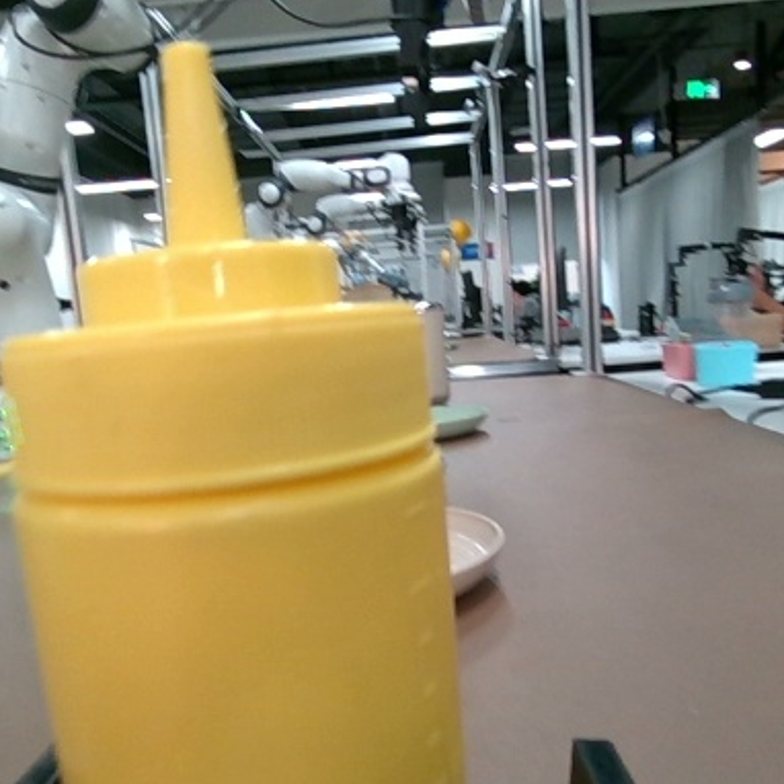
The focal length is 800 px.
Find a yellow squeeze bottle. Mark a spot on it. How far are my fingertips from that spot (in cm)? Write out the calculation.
Where the fingertips would meet: at (344, 756), depth ~ 16.4 cm
Yellow squeeze bottle: at (234, 510), depth ~ 9.4 cm
Forward = object depth - fingertip depth = 9.4 - 16.4 = -7.0 cm
Right of the fingertips ~ -0.8 cm
Down from the fingertips ~ -5.5 cm
Distance = sqrt(forward**2 + right**2 + down**2) = sqrt((-7.0)**2 + (-0.8)**2 + (-5.5)**2) = 8.9 cm
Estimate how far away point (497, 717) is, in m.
0.315
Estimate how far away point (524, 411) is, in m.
1.255
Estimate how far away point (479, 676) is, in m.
0.354
